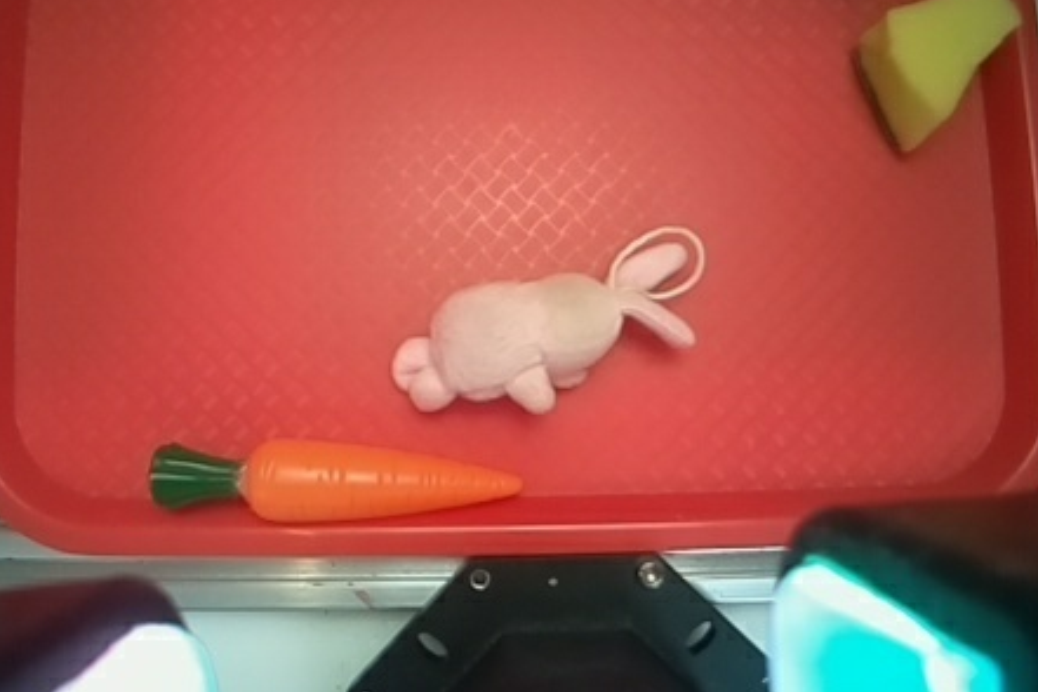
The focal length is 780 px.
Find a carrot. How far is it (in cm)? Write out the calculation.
Location: (333, 474)
Edges: (149, 482), (519, 482)
Apparent size = 519 - 149 = 370 px
Real size ~ 12.4 cm
Depth = focal length * real size / apparent size = 780 * 12.4 / 370 = 26.1 cm
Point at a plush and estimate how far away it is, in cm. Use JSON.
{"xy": [528, 333], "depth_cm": 25.1}
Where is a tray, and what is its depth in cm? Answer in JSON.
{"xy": [493, 12], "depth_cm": 29.4}
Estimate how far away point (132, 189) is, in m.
0.286
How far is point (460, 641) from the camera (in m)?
0.264
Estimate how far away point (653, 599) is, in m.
0.267
